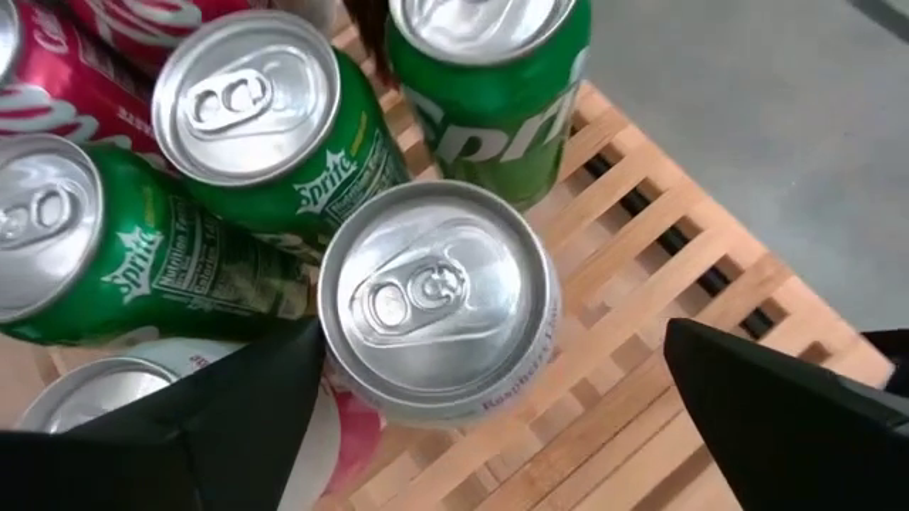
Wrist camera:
### The red cola can located at <74, 98> is to the right of the end effector, true? Reply YES or NO.
NO.

### sideways and vertical correction to aim the gripper at the green can located at <487, 57> (millimeters)?
4 mm to the left and 62 mm up.

### As the gripper's camera sees it, which way, up or down, to aim at the red cola can located at <74, 98>?
Up.

